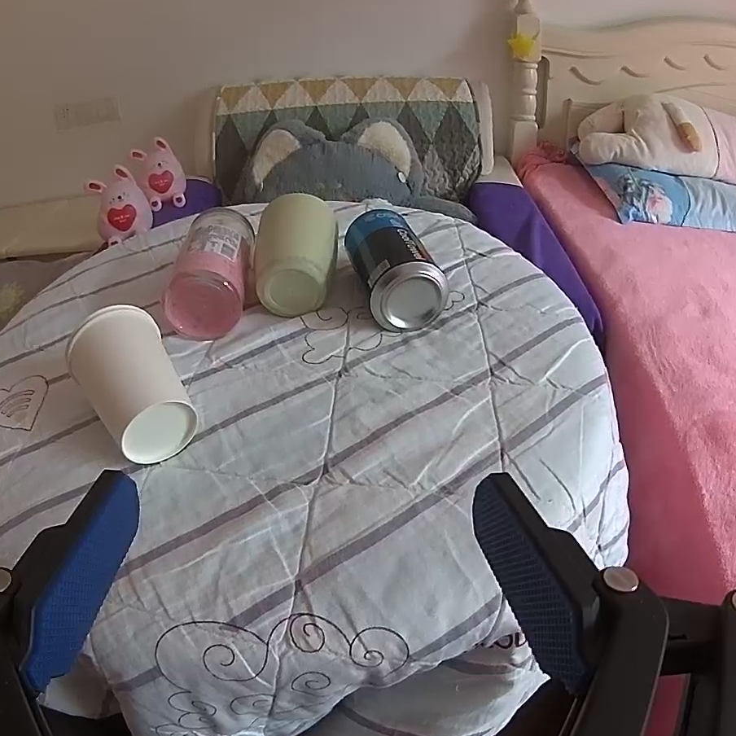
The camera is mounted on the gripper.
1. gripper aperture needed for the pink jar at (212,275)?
6.3 cm.
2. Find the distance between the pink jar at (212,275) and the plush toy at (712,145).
127.8 cm.
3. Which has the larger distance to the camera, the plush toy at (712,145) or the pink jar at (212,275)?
The plush toy.
